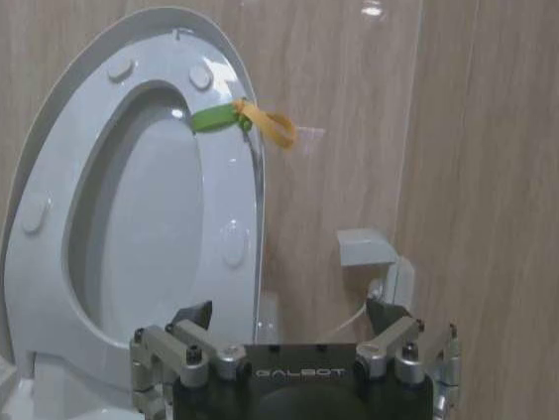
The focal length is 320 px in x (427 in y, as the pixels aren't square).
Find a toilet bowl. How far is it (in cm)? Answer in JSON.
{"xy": [135, 220], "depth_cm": 52.7}
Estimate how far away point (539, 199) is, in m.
0.35
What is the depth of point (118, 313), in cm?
52.5
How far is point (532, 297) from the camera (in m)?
0.34
